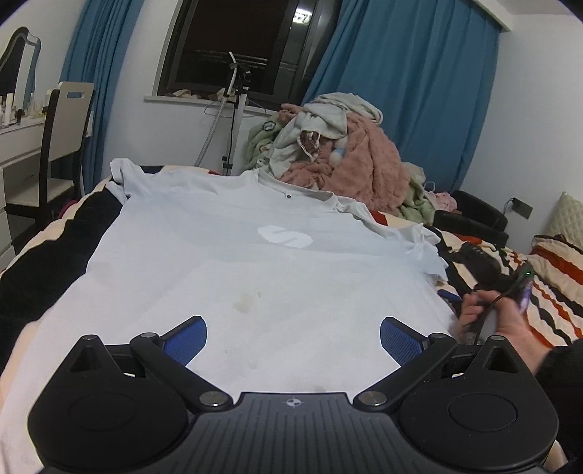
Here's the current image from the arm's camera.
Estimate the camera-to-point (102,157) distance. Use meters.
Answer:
1.40m.
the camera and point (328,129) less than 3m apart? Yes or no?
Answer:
Yes.
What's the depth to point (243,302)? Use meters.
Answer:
0.30m.
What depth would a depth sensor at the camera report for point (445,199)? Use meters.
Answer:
1.59m.
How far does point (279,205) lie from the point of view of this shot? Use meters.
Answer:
0.59m.
